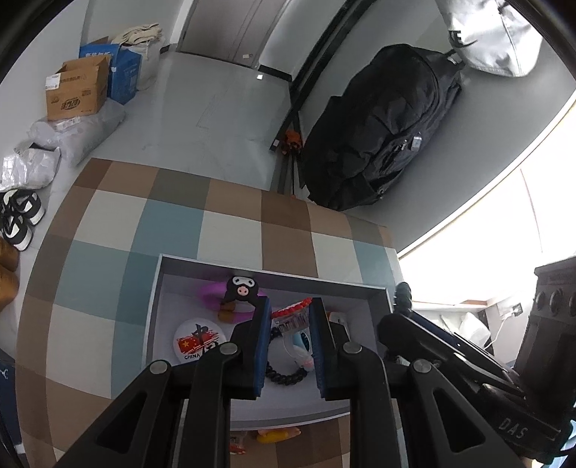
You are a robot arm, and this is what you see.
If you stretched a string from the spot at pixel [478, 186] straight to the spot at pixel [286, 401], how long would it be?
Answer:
41.8cm.
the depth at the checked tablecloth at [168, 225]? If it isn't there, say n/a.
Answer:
19.9cm.
